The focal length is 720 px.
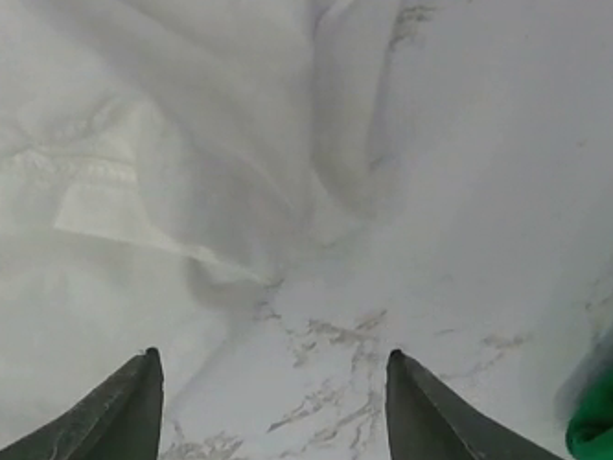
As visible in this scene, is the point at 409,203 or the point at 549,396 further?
the point at 549,396

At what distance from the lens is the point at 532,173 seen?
0.221 m

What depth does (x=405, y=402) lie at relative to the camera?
0.126m

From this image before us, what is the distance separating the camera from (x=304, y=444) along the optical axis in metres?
0.234

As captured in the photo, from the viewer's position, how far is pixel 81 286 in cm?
19.6

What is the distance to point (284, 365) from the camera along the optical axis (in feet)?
0.731

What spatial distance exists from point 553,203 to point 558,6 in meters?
0.058

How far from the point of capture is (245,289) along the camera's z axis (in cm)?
20.7

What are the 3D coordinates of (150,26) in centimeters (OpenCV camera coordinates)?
(-3.9, -5.1, 18.1)

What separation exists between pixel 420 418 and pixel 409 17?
122mm

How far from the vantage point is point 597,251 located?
23.5cm

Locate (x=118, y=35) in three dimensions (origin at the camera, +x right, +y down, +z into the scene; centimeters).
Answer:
(-4.7, -4.8, 18.0)

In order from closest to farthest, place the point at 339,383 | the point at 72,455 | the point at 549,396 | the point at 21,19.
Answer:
the point at 72,455
the point at 21,19
the point at 339,383
the point at 549,396

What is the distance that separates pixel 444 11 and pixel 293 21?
0.144 ft

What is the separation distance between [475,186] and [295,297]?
0.063 metres

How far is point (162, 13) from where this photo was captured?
18.1cm

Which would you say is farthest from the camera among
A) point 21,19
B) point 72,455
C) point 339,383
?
point 339,383

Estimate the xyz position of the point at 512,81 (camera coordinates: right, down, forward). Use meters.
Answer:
(0.059, -0.042, 0.210)

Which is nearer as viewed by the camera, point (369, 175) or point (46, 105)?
point (46, 105)

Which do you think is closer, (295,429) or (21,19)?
(21,19)

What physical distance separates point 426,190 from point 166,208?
0.076m

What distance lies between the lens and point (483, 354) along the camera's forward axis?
0.780ft

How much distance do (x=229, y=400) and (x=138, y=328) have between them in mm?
40
